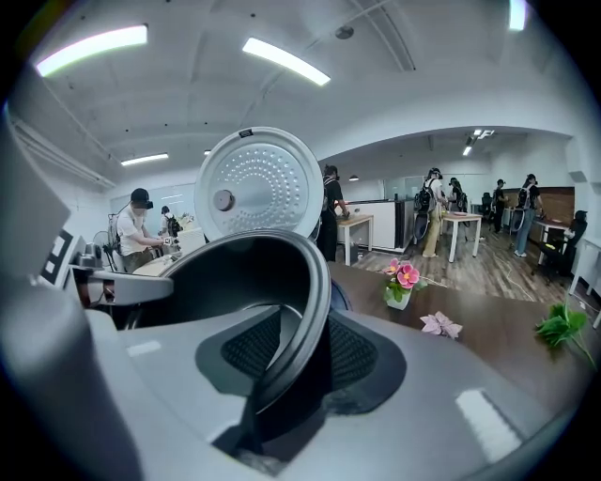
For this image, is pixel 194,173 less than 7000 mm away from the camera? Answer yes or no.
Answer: yes
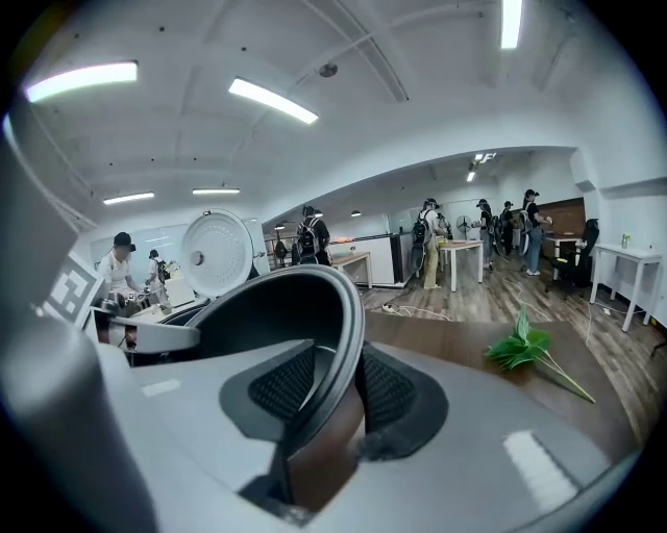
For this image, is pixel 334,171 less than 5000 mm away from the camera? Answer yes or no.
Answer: yes
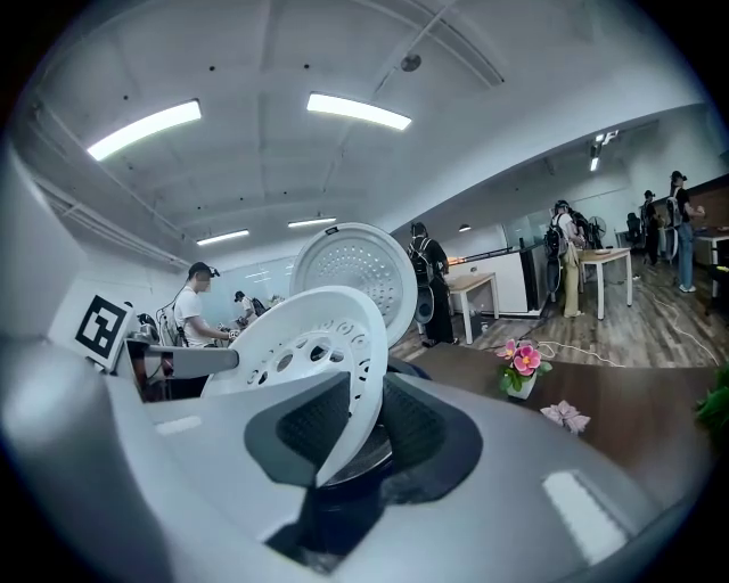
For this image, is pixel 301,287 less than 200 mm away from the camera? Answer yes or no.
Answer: no
